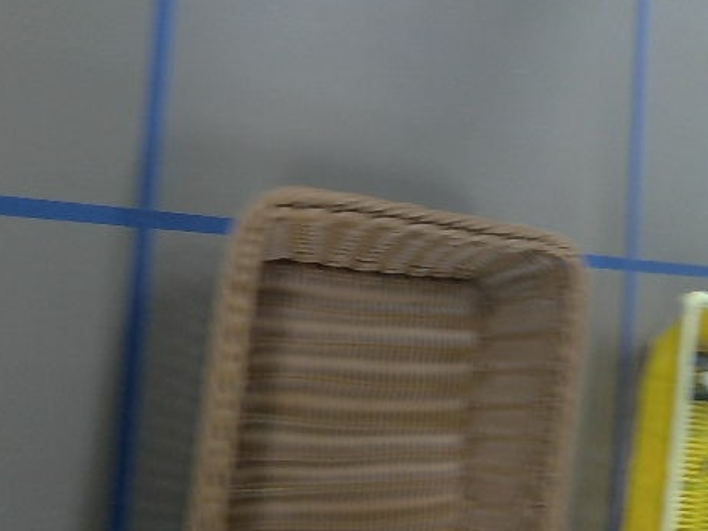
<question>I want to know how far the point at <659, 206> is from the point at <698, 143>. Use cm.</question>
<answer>roughly 7.6 centimetres</answer>
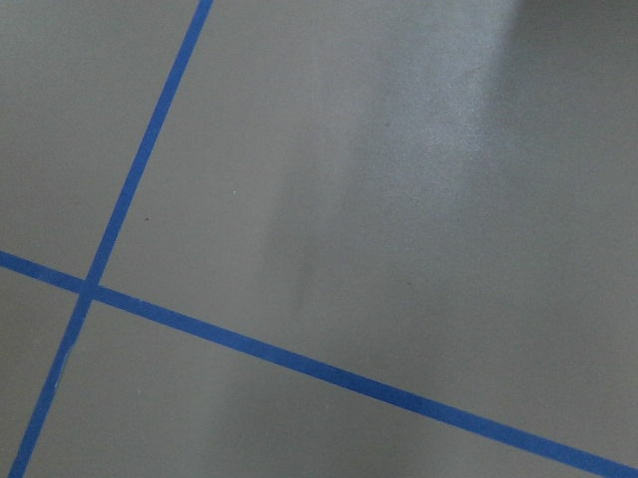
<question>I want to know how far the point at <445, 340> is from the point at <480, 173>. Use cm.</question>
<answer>roughly 10.8 centimetres</answer>
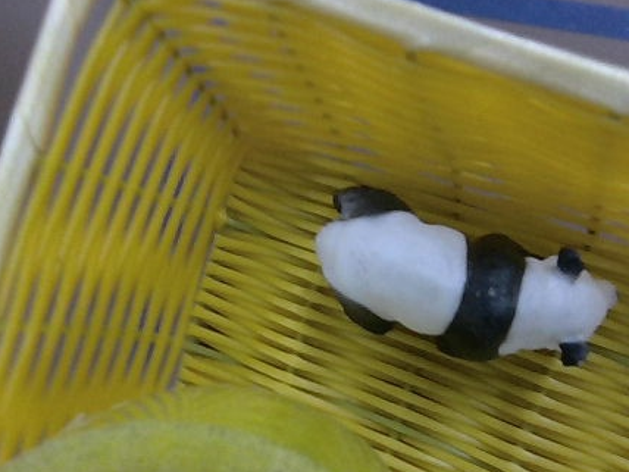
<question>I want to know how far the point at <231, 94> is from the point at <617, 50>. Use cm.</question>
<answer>roughly 13.5 centimetres</answer>
